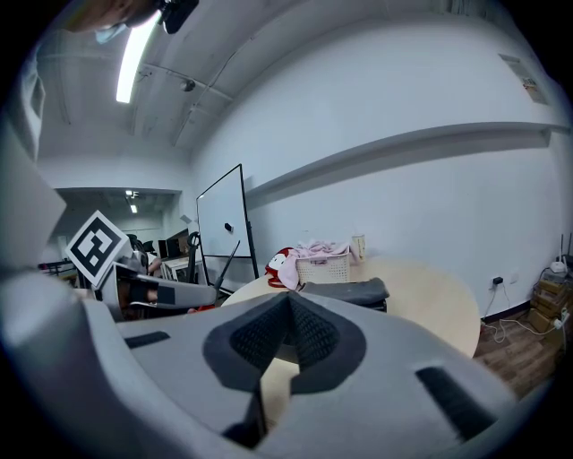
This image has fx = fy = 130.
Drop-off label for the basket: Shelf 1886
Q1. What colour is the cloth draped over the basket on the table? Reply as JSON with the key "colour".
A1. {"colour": "pink"}

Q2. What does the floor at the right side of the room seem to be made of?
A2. It seems to be made of wood or wood-look planks.

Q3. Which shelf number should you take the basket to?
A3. Shelf 1886

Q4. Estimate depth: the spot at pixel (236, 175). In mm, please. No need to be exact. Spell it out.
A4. one thousand two hundred forty-two millimetres

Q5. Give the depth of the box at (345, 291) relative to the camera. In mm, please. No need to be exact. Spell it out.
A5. three hundred thirty-seven millimetres

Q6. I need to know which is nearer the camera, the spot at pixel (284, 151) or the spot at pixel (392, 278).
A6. the spot at pixel (392, 278)

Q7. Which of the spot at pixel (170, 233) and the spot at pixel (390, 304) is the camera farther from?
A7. the spot at pixel (170, 233)

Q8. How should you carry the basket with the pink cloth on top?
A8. Keep it level and upright.

